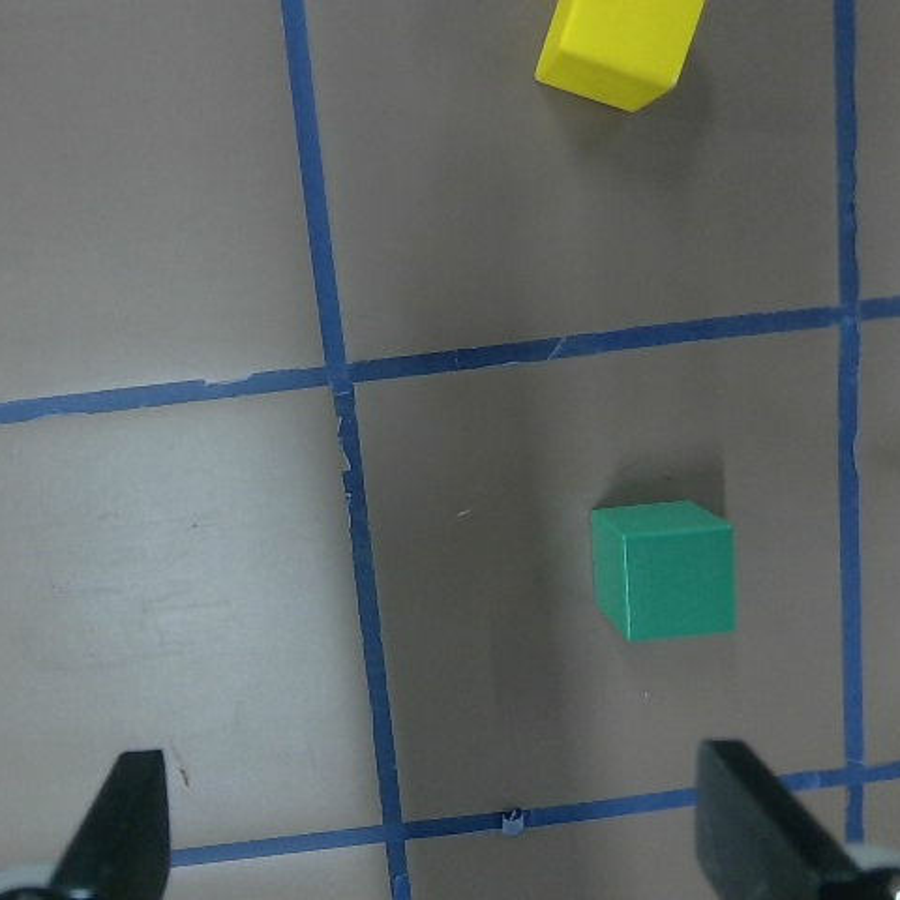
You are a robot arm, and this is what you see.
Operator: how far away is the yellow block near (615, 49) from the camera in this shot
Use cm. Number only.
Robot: 34.1
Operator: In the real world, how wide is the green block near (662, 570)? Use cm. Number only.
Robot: 6.7
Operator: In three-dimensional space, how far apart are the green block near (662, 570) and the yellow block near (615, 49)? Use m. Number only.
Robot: 0.215
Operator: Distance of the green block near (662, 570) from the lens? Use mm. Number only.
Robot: 378
